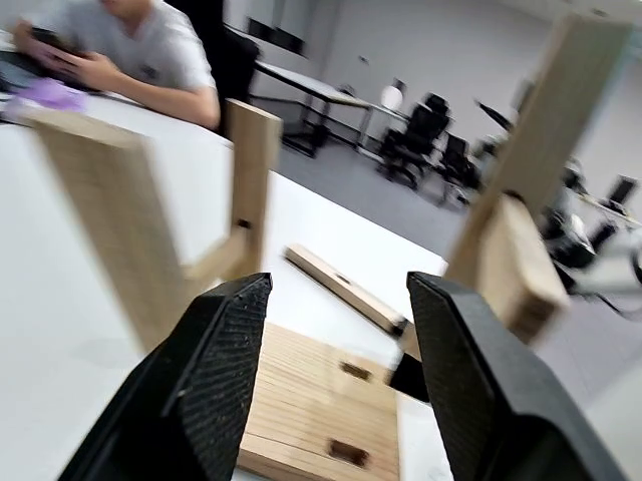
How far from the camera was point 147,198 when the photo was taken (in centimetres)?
12.2

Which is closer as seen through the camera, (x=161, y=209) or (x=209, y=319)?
(x=209, y=319)

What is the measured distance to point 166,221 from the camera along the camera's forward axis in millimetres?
136

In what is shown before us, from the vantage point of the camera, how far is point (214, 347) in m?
0.061

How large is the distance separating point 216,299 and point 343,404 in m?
0.265

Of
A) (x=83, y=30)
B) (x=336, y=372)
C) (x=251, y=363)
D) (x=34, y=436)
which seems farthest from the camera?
(x=83, y=30)

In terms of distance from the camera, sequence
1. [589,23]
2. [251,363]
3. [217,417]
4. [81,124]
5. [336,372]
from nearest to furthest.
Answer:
1. [217,417]
2. [251,363]
3. [81,124]
4. [589,23]
5. [336,372]

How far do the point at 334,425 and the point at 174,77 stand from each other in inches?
40.86

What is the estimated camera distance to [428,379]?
8.3 cm

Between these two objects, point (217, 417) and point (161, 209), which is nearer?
point (217, 417)

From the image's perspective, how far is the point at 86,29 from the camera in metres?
0.875

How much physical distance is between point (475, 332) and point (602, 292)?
433 millimetres

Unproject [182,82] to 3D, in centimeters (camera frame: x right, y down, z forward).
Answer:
(-43.3, -51.9, 88.8)

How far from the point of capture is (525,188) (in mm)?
172

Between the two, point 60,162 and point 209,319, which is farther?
point 60,162

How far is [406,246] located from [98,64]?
2.923 ft

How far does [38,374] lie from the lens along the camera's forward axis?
0.246 meters

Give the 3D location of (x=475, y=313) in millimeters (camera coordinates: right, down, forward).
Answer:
(32, 12, 67)

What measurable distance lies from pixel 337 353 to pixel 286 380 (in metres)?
0.073

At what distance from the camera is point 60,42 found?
72.5cm

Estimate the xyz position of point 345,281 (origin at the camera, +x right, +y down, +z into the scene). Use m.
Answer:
(0.024, 0.033, 0.480)

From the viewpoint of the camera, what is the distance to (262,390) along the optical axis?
0.916 ft

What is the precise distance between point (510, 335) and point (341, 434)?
10.01 inches
